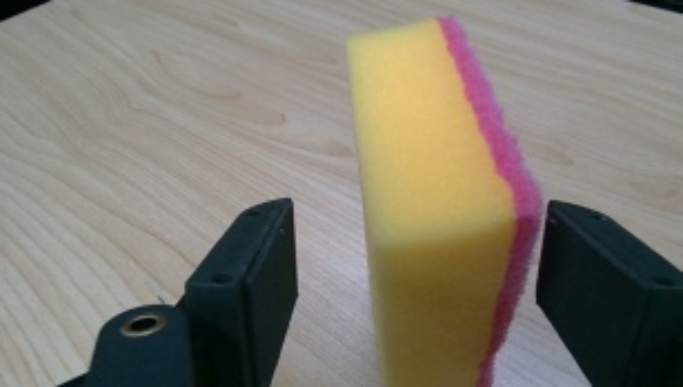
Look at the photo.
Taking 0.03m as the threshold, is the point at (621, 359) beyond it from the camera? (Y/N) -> Y
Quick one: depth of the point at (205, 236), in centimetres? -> It's about 23.0cm away.
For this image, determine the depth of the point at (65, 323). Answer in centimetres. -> Close to 20.8cm.
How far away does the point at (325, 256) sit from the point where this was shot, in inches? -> Estimated at 8.4in.
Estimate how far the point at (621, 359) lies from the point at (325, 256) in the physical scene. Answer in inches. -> I get 5.9in.
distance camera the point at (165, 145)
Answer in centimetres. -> The camera is 28.2cm from the point at (165, 145).
